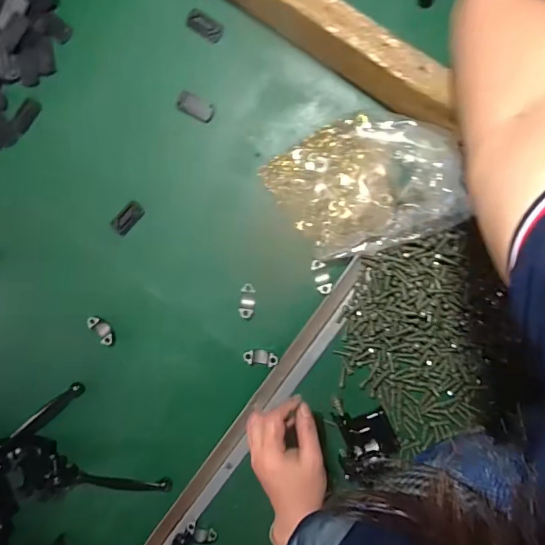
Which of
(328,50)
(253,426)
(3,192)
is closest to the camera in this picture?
(253,426)

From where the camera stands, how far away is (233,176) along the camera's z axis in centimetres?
53.4

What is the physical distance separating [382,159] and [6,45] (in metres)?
0.502

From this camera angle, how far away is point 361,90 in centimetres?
49.6

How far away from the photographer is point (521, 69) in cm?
24.3

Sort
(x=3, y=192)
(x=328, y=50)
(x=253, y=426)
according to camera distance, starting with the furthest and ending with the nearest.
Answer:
1. (x=3, y=192)
2. (x=328, y=50)
3. (x=253, y=426)

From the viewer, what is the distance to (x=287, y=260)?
1.741 ft

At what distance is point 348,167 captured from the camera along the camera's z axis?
1.568 feet

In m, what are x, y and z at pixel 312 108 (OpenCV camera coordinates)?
(0.050, -0.203, 0.512)

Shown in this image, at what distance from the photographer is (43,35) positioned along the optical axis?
53.8 cm

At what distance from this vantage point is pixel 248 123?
522mm

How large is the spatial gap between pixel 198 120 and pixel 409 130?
25.9cm

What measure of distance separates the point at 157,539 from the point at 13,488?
224 millimetres

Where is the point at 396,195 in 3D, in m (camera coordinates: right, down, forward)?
(0.143, -0.089, 0.478)

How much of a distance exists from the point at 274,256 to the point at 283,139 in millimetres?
148

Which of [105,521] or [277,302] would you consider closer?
[277,302]

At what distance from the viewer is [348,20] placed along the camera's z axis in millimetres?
405

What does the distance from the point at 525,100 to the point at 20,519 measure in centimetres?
79.6

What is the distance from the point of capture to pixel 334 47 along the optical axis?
19.25 inches

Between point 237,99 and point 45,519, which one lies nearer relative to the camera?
point 237,99

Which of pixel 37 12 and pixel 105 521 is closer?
pixel 37 12

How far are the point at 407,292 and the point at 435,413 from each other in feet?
0.542

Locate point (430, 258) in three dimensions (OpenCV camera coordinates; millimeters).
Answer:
(185, -16, 486)
